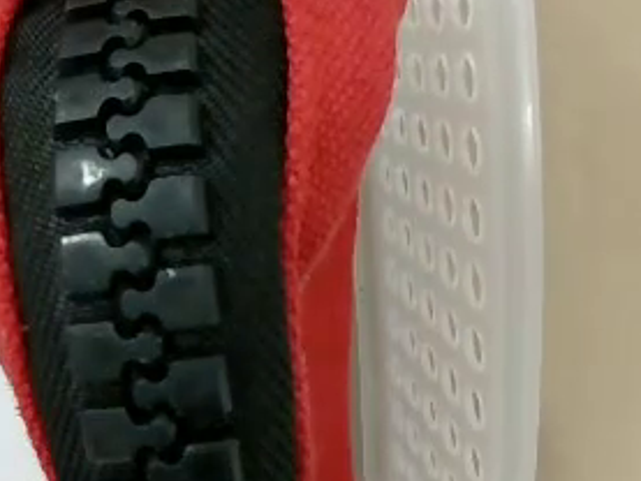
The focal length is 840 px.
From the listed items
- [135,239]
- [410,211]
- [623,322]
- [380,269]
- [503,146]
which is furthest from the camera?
[623,322]

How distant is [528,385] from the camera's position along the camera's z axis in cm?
13.9

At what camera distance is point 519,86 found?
12.5cm

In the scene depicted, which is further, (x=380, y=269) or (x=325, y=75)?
(x=380, y=269)

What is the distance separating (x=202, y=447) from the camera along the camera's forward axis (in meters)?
0.067

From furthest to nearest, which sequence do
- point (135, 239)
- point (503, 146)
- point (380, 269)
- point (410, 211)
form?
point (380, 269)
point (410, 211)
point (503, 146)
point (135, 239)

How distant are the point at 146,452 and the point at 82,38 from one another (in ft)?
0.119

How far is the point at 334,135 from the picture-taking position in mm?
78

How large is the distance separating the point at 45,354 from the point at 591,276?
0.181 meters

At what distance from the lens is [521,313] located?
0.136m

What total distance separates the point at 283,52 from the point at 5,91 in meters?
0.026

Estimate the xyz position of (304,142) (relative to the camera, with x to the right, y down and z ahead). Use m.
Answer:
(-0.001, -0.008, 0.072)

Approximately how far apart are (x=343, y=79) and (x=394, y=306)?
0.397ft

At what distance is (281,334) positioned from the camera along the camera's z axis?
7.0 centimetres

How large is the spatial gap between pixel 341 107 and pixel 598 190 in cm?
15.5

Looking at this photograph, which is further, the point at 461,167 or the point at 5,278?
the point at 461,167

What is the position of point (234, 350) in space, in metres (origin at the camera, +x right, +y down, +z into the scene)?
(-0.007, 0.009, 0.067)

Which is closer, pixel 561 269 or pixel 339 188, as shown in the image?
pixel 339 188

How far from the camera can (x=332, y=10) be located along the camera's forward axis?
3.14 inches

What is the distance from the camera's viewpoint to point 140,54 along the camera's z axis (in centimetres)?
6.8

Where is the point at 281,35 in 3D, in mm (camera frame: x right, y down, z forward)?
(-3, -19, 76)

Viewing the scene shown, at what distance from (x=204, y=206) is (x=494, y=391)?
9.3cm

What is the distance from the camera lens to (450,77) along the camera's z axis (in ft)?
0.474
